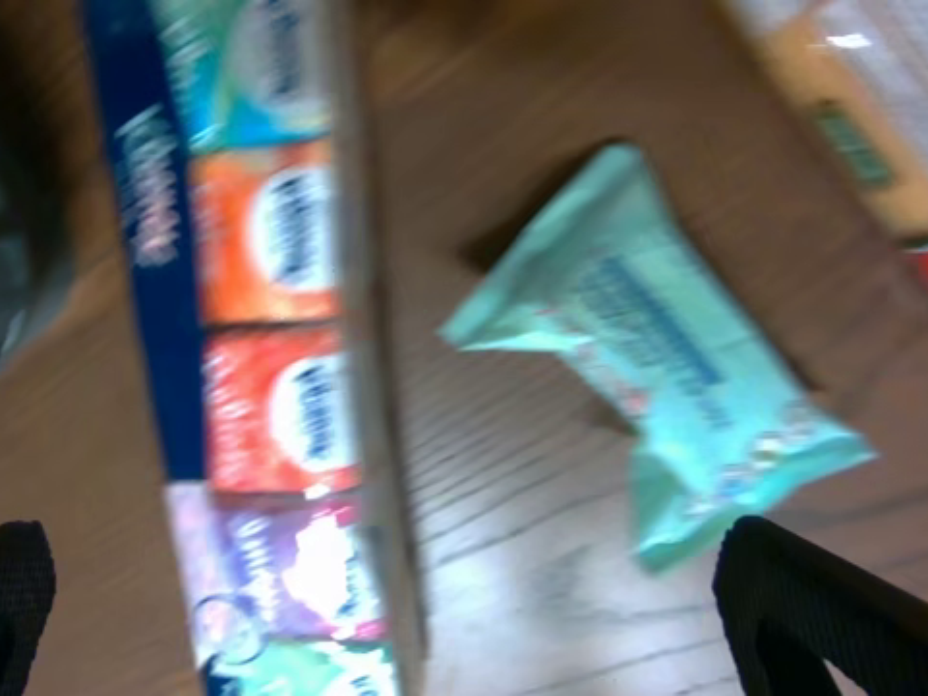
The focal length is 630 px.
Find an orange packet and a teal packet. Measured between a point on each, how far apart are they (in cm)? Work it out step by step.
Orange packet: at (261, 186), depth ≈ 18.2 cm
Teal packet: at (240, 45), depth ≈ 17.6 cm
Offset across the image ≈ 3.9 cm
Depth offset = 18.2 − 17.6 = 0.6 cm
Straight-line distance = √(offset across the image² + depth offset²) = √(3.9² + 0.6²) = 3.9 cm
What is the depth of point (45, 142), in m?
0.251
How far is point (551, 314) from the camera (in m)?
0.189
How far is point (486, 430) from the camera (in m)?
0.246
